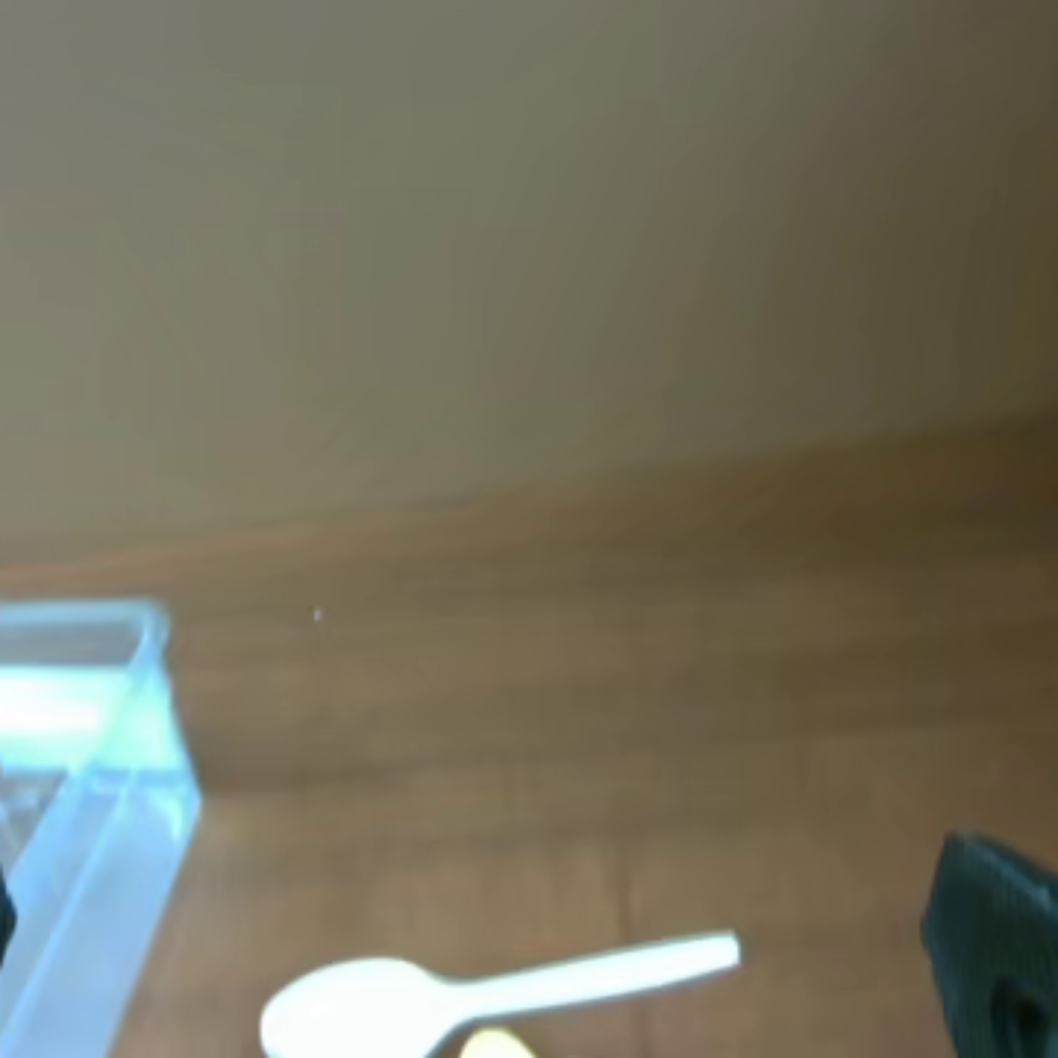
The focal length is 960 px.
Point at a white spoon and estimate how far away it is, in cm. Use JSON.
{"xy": [365, 1009], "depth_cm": 32.5}
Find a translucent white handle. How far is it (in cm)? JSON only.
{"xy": [645, 968], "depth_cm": 33.7}
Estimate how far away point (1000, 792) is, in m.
0.386
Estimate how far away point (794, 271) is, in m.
0.570
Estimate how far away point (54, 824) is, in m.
0.296
